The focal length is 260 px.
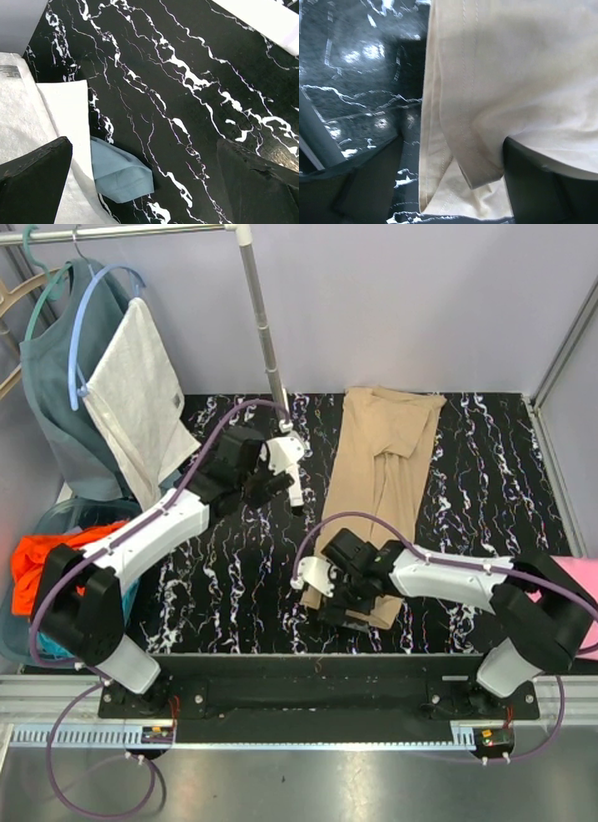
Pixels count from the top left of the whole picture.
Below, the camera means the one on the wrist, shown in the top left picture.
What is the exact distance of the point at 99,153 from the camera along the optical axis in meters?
0.384

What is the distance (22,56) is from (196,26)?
393 millimetres

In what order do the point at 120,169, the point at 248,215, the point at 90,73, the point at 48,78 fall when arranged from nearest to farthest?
the point at 248,215 → the point at 120,169 → the point at 90,73 → the point at 48,78

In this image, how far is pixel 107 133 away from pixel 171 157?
0.383 ft

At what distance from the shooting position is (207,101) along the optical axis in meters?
0.301

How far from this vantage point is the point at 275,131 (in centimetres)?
26.1

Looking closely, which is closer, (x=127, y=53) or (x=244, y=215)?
(x=244, y=215)

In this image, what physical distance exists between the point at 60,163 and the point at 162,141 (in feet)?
0.719

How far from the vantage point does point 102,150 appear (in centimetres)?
38.2

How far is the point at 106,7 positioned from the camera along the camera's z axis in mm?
382

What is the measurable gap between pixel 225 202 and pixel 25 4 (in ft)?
1.481

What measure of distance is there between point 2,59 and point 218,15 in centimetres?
32.9

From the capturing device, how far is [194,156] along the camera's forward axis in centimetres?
31.6

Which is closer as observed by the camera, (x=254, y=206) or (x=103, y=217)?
(x=254, y=206)

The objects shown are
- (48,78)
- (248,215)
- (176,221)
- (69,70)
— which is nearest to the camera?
(248,215)

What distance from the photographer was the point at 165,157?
34.1 cm

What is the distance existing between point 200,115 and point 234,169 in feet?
0.615

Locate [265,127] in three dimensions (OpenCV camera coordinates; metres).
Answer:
(0.120, 0.016, 0.266)

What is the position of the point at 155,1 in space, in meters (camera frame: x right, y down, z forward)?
(0.007, -0.145, 0.331)

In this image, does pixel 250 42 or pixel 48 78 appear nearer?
pixel 250 42

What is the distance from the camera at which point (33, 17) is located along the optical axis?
47.5 cm

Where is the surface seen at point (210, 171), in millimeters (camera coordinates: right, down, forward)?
(72, 71, 306)

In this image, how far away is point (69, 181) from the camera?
14.15 inches
